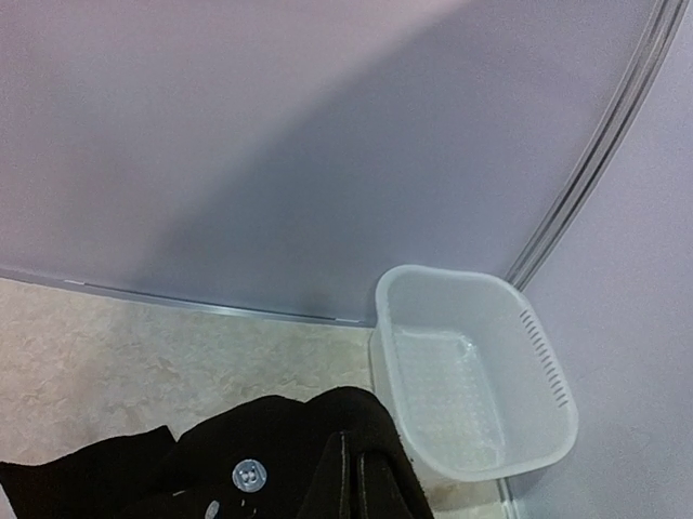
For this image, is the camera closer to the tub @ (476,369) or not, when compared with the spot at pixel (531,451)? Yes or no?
No.

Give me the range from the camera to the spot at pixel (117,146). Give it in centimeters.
40.4 centimeters.

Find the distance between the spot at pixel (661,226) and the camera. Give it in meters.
0.351 meters.

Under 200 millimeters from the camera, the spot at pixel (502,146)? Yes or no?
No.

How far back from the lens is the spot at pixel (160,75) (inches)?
13.9 inches.

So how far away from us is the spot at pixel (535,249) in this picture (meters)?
0.572 meters.

